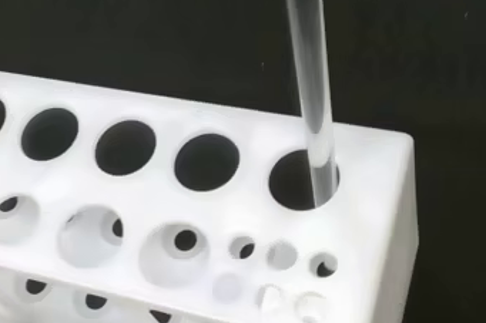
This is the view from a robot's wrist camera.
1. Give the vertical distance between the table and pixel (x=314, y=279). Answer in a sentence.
Its height is 3.5 inches.
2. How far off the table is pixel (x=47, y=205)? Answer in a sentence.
Its height is 3.5 inches.
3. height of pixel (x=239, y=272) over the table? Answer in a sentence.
Its height is 3.5 inches.
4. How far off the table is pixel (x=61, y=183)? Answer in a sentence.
Its height is 3.5 inches.
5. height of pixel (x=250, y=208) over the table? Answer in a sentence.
Its height is 3.5 inches.
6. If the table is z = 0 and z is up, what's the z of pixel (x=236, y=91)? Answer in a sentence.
It's 0.0 inches up.
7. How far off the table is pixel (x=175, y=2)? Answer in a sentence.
Its height is 0.0 inches.
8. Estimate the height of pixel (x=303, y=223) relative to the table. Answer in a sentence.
Its height is 3.5 inches.
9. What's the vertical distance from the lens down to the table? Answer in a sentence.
It's 13.1 inches up.
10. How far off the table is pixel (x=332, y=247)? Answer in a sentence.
Its height is 3.5 inches.
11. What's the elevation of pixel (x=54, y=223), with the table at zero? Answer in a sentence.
Its height is 3.5 inches.
